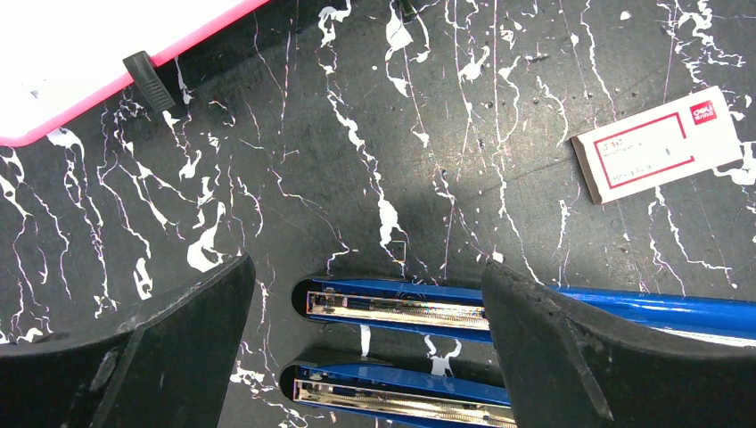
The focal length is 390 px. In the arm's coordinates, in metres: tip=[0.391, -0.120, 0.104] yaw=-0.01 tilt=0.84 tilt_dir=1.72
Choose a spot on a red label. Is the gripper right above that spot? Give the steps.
Red label: pixel (702, 111)
Going straight down, the gripper lands at: (391, 239)
Offset right in the image ≈ 0.158 m
Offset up in the image ≈ 0.069 m
Image right, in the arm's axes = (cos(yaw), sin(yaw)) = (cos(-0.01), sin(-0.01)) = (1.000, -0.010)
Image up, in the arm's axes = (-sin(yaw), cos(yaw)) = (0.010, 1.000)
Move = offset right * image right + offset up * image up = 0.158 * (1.000, -0.010) + 0.069 * (0.010, 1.000) = (0.159, 0.067) m
Goal = tip + move = (0.391, -0.120) + (0.159, 0.067) = (0.550, -0.053) m
Distance to move = sqrt(0.159^2 + 0.067^2) = 0.173 m
Lined up (within 0.02 m)? 0.173 >= 0.02, so no
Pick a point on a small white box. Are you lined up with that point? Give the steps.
Small white box: pixel (673, 142)
Going straight down, the gripper lands at: (391, 239)
Offset right in the image ≈ 0.146 m
Offset up in the image ≈ 0.053 m
Image right, in the arm's axes = (cos(yaw), sin(yaw)) = (cos(-0.01), sin(-0.01)) = (1.000, -0.010)
Image up, in the arm's axes = (-sin(yaw), cos(yaw)) = (0.010, 1.000)
Move = offset right * image right + offset up * image up = 0.146 * (1.000, -0.010) + 0.053 * (0.010, 1.000) = (0.147, 0.052) m
Goal = tip + move = (0.391, -0.120) + (0.147, 0.052) = (0.538, -0.068) m
Distance to move = sqrt(0.147^2 + 0.052^2) = 0.156 m
Lined up (within 0.02 m)? 0.156 >= 0.02, so no
